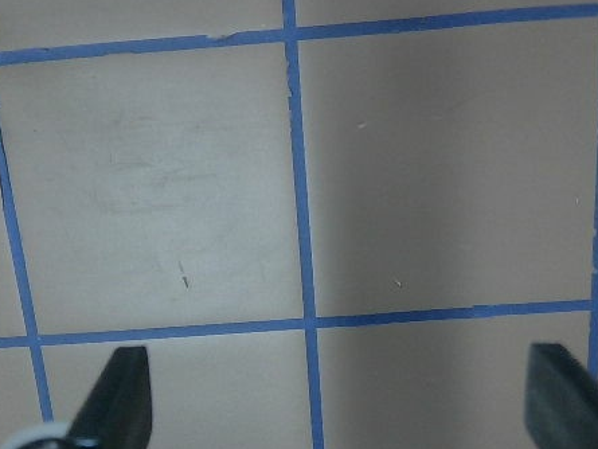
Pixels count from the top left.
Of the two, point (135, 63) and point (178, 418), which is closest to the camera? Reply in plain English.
Going with point (135, 63).

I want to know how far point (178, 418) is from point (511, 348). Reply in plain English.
~0.295 meters

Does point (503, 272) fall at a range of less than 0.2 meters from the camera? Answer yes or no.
No.

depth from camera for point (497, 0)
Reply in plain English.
Roughly 0.463 meters from the viewpoint.

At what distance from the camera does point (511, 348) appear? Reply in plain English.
Its depth is about 0.540 meters.

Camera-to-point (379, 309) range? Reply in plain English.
Approximately 0.530 meters.

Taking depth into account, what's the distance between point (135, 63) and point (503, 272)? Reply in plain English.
0.338 meters

